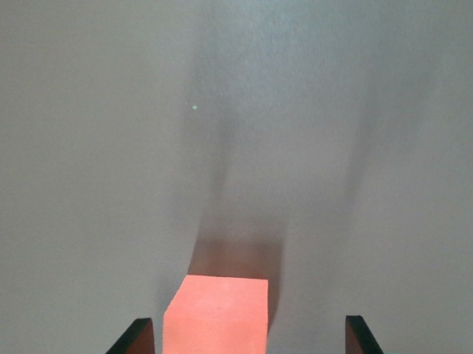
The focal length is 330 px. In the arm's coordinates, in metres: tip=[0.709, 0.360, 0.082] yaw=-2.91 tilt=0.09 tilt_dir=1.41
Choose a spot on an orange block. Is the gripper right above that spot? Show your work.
Orange block: at (217, 338)
Where the gripper would land: (259, 262)
Error right in the picture ≈ -0.020 m
Error up in the picture ≈ -0.021 m
Picture right, in the arm's axes = (cos(yaw), sin(yaw)) = (cos(-2.91), sin(-2.91)) = (-0.973, -0.230)
Picture up, in the arm's axes = (-sin(yaw), cos(yaw)) = (0.230, -0.973)
Move = error right × picture right + error up × picture up = -0.020 × (-0.973, -0.230) + (-0.021) × (0.230, -0.973) = (0.015, 0.025) m
Goal = tip + move = (0.709, 0.360) + (0.015, 0.025) = (0.724, 0.385) m
Distance to move = √(0.015² + 0.025²) = 0.029 m
Lined up (within 0.02 m)? 0.029 ≥ 0.02, so no
